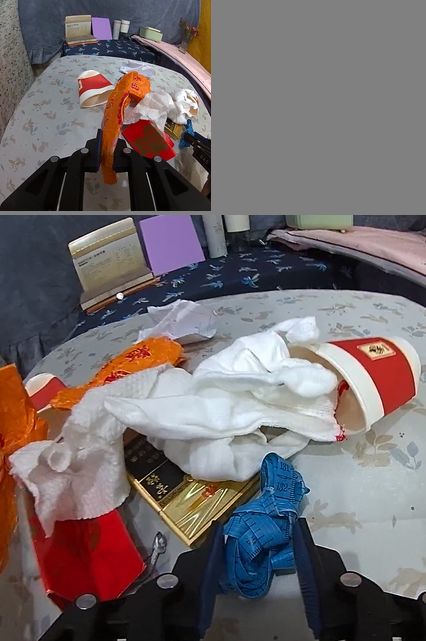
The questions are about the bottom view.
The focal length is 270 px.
How much deeper does the white cloth @ (249, 402) sit in the image than the bunched blue tape measure @ (262, 518), in mm? No need to be exact. Just the number. 32
How far does the gold box @ (191, 505) sit from the surface at (286, 521), in mm? No need to be exact. Just the number. 50
How far away from the viewer does the surface at (81, 459) sit, in mm? No need to be exact. Just the number. 147
how far apart the white cloth @ (249, 402) and the bunched blue tape measure @ (262, 518)
In mm, please. No need to be exact. Just the number. 62
